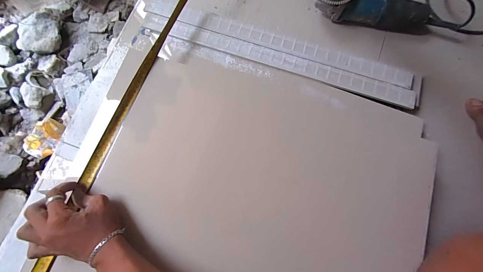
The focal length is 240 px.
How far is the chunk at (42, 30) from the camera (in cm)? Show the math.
Endpoints: (16, 42), (62, 42)
Physical size ~ 12.4 cm
Apparent size = 62 - 16 = 46 px
Distance = focal length * physical size / apparent size = 240 * 12.4 / 46 = 64.7 cm
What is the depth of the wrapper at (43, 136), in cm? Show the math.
Endpoints: (54, 119), (33, 156)
Physical size ~ 10.6 cm
Apparent size = sqrt((54 - 33)**2 + (156 - 119)**2) = 43 px
Distance = focal length * physical size / apparent size = 240 * 10.6 / 43 = 59.2 cm
